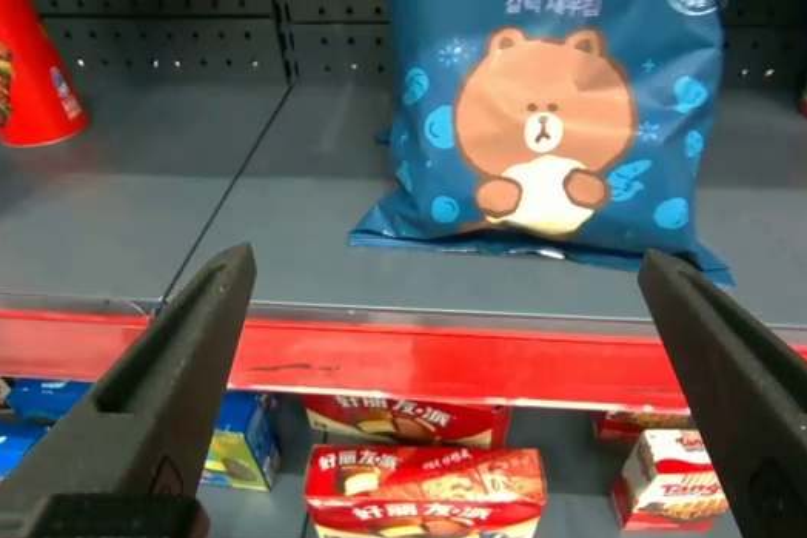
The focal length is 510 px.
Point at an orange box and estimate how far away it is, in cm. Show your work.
Location: (391, 494)
Opposite edges: (306, 493), (544, 495)
Span in the image = √((544 − 306)² + (495 − 493)²) = 238 px
Actual span ≈ 23.9 cm
Depth = focal length × actual span / span in the image = 510 × 23.9 / 238 = 51.2 cm
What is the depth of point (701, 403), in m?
0.098
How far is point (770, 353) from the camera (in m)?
0.089
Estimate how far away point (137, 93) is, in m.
0.462
